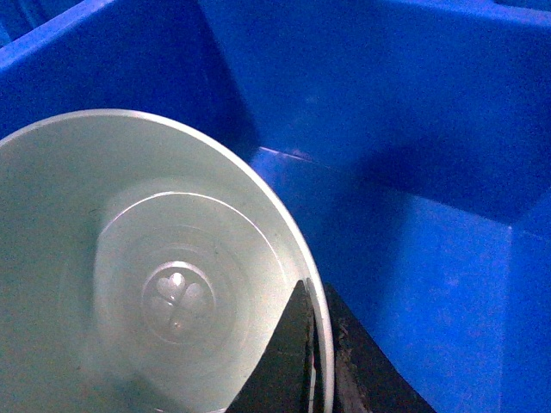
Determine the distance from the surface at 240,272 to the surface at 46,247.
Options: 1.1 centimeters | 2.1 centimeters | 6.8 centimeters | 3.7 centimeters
6.8 centimeters
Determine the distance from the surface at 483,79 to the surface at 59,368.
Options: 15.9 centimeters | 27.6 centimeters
27.6 centimeters
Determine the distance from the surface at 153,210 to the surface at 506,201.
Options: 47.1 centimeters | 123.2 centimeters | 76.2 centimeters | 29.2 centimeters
29.2 centimeters
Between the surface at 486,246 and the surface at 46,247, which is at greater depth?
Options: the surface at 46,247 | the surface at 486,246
the surface at 486,246
